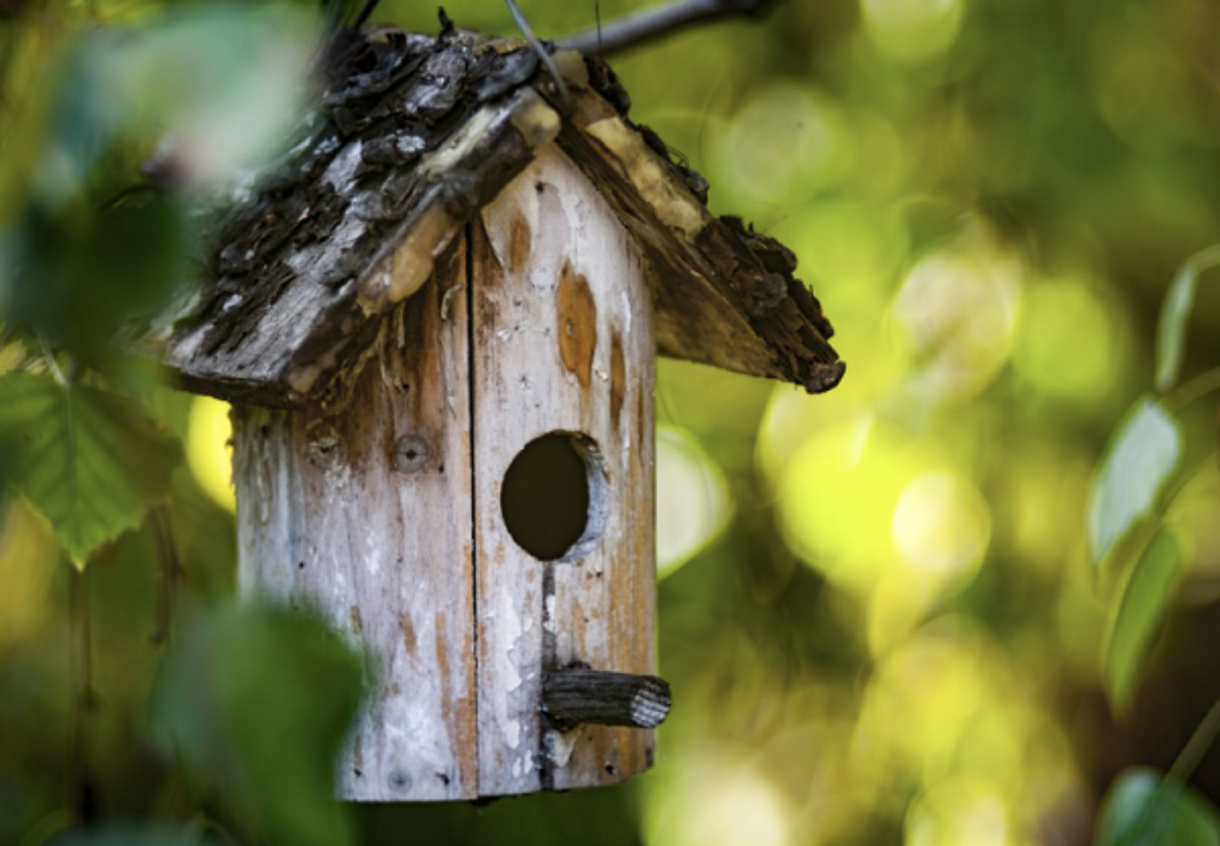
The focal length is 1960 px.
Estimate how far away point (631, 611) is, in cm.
60.4
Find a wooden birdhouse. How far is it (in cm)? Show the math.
Location: (474, 401)
Opposite edges: (474, 35), (474, 798)
Size in the image = 798 − 35 = 763 px
Actual size ≈ 22.2 cm
Distance from the camera = focal length × actual size / size in the image = 1960 × 22.2 / 763 = 57.0 cm
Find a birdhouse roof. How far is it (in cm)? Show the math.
Location: (434, 186)
Opposite edges: (214, 228), (775, 240)
Size in the image = √((775 − 214)² + (240 − 228)²) = 561 px
Actual size ≈ 16.1 cm
Distance from the camera = focal length × actual size / size in the image = 1960 × 16.1 / 561 = 56.2 cm
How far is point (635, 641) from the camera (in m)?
0.606
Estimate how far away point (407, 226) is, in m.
0.531
